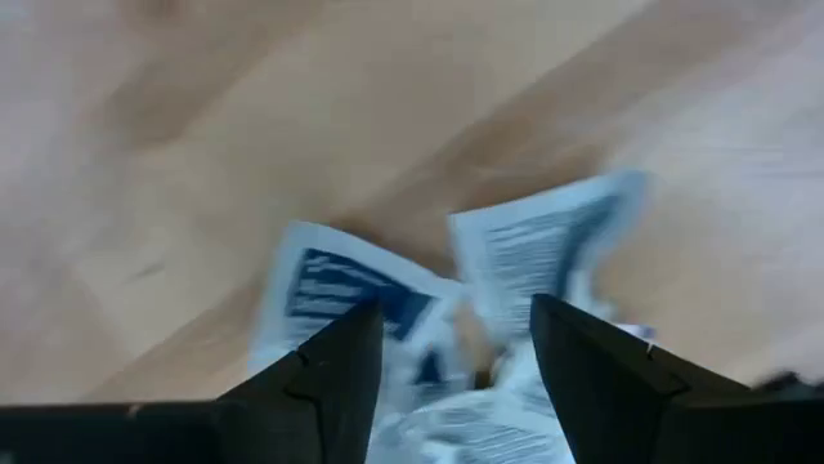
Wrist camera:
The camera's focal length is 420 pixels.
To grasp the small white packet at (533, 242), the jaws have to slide right.
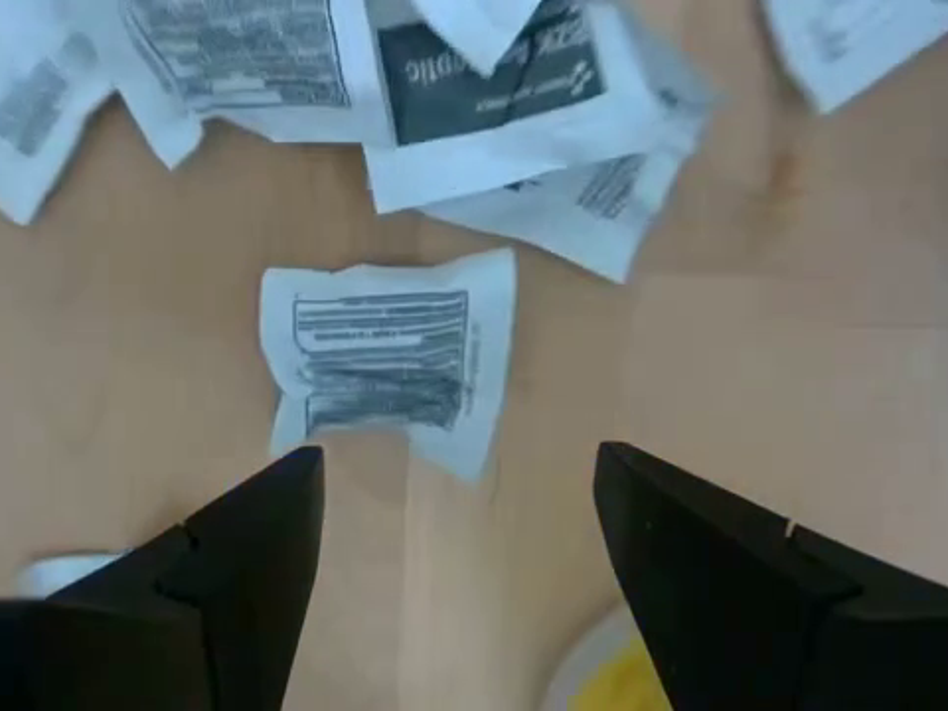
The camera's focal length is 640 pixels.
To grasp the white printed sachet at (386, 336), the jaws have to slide left.
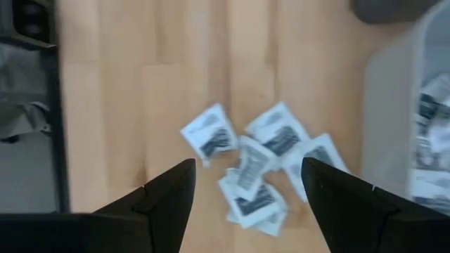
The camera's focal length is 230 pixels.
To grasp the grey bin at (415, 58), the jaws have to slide right.
